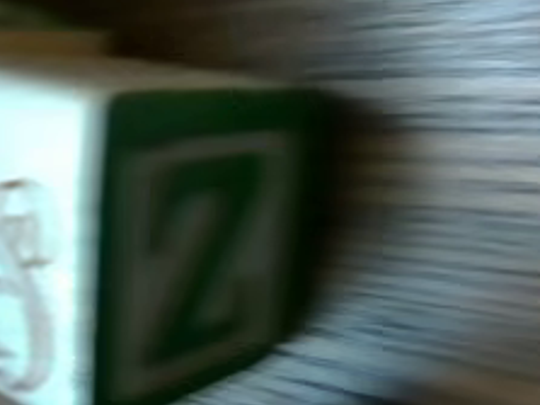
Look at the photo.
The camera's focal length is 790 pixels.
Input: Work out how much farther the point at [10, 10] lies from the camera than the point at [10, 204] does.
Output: 3.6 centimetres
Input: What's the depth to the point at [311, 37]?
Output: 8.1 centimetres
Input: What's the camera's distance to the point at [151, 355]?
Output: 7.1 centimetres
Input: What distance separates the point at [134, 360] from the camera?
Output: 6.9 centimetres
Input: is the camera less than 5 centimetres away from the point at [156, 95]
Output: No
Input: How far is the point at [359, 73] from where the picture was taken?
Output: 7.8 centimetres
